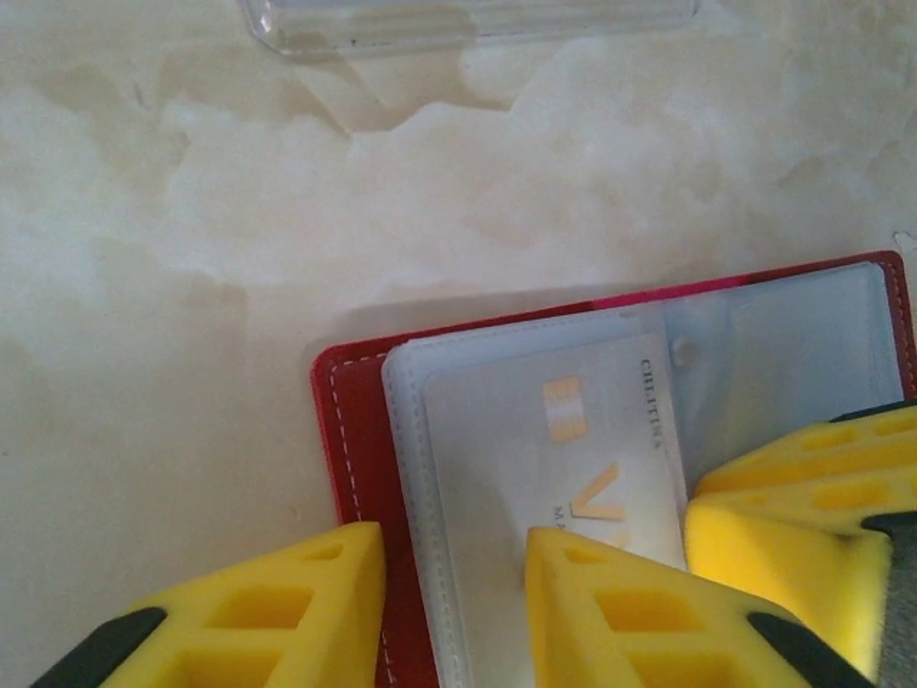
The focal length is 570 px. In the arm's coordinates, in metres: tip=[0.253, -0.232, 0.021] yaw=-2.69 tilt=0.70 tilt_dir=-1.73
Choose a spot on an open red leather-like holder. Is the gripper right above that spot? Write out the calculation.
Open red leather-like holder: at (348, 445)
Spot straight below the gripper: (452, 553)
Gap right in the picture ~ -0.016 m
Gap up in the picture ~ 0.018 m
Picture right, in the arm's axes = (cos(yaw), sin(yaw)) = (cos(-2.69), sin(-2.69)) = (-0.900, -0.436)
Picture up, in the arm's axes = (-sin(yaw), cos(yaw)) = (0.436, -0.900)
Move = gap right * picture right + gap up * picture up = -0.016 * (-0.900, -0.436) + 0.018 * (0.436, -0.900) = (0.022, -0.009) m
Target = tip + move = (0.253, -0.232) + (0.022, -0.009) = (0.275, -0.241) m
Distance to move = sqrt(0.022**2 + (-0.009)**2) = 0.024 m
Lined up (within 0.02 m)? 0.024 >= 0.02, so no
